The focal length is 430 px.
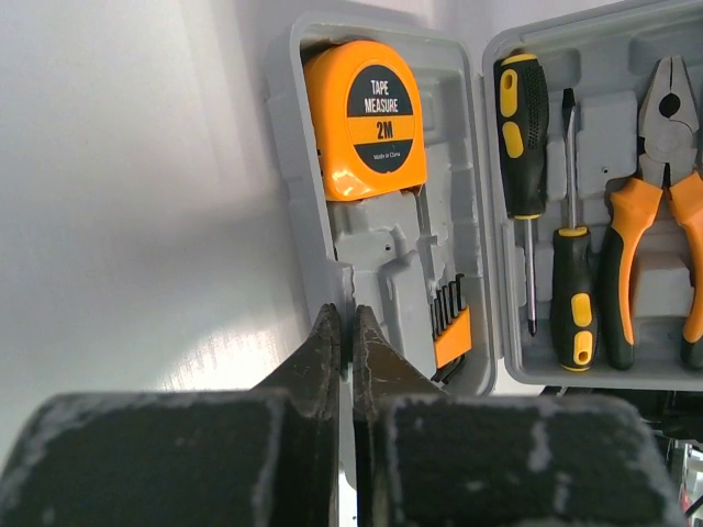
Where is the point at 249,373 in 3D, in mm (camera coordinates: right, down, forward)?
(-40, 42, 163)

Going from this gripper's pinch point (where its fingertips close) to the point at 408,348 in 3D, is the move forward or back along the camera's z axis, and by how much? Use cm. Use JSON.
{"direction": "forward", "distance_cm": 5.3}

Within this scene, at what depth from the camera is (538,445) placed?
31mm

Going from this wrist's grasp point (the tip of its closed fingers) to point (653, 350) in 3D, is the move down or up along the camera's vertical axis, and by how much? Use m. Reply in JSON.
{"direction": "down", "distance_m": 0.033}

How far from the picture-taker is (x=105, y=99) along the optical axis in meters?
0.122

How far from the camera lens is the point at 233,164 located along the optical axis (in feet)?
0.500

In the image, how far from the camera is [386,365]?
9.3 cm

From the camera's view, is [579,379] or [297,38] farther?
[579,379]

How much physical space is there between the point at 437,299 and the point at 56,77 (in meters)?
0.184

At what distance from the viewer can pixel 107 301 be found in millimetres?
125

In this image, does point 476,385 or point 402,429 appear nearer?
point 402,429

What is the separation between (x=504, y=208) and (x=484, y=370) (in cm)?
10.0

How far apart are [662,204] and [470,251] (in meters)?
0.105

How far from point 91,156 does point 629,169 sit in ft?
0.800

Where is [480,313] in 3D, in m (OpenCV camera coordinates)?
(0.076, 0.030, 0.258)

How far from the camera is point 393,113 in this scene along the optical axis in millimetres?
168

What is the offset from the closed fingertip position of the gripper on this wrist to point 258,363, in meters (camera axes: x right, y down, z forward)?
(-0.035, 0.020, 0.016)

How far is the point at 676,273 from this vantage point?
231 mm

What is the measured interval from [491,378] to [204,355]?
0.603 feet

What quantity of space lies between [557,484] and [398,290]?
0.529 feet

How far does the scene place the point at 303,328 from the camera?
7.14 inches

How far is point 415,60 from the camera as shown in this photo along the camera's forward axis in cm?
19.1

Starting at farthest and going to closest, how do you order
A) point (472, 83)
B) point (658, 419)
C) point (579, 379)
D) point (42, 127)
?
point (658, 419) → point (579, 379) → point (472, 83) → point (42, 127)

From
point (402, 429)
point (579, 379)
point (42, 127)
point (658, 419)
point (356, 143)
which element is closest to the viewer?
point (402, 429)

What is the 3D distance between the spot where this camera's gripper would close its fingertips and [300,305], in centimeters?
3.6

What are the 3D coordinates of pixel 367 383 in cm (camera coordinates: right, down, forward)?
(0.2, 2.3, 8.2)

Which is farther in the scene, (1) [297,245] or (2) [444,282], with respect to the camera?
(2) [444,282]
